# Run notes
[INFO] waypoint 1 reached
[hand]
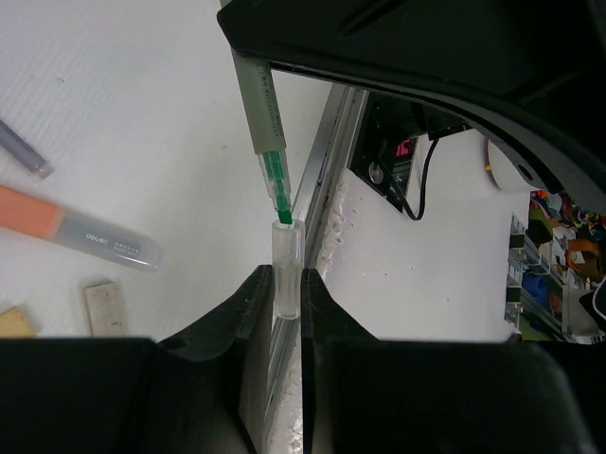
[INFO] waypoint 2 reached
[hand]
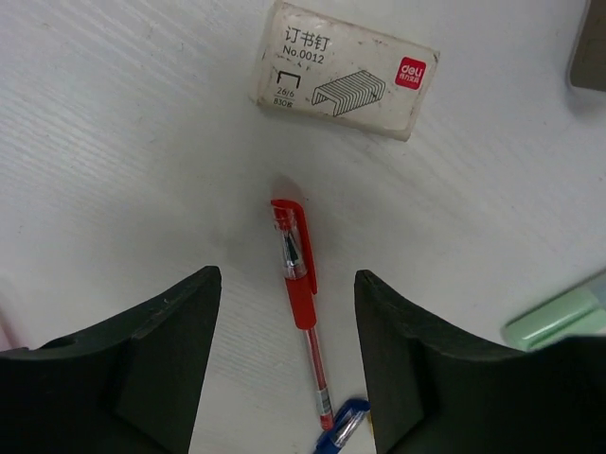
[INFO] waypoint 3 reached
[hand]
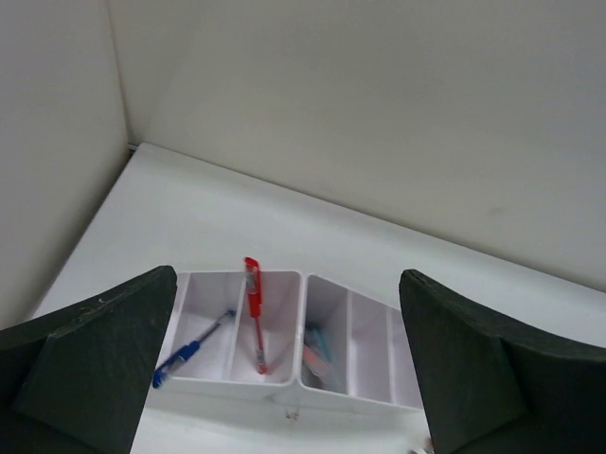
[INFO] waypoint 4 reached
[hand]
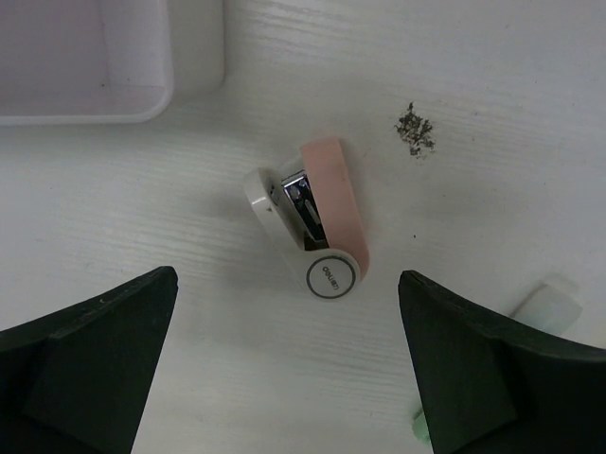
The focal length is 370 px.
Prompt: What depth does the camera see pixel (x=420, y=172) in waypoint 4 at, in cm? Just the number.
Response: 16.4

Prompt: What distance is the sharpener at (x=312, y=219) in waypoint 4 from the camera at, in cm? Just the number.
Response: 15.4

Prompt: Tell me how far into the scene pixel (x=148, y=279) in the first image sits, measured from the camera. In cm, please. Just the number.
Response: 28.2

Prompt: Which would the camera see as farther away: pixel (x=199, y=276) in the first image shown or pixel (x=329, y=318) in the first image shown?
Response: pixel (x=199, y=276) in the first image shown

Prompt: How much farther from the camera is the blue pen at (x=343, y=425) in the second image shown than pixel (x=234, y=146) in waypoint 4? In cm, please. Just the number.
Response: 5.8

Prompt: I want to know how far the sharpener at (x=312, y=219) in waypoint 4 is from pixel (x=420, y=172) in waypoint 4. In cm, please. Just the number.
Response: 5.3

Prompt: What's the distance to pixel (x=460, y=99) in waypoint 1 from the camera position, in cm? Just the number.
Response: 9.3

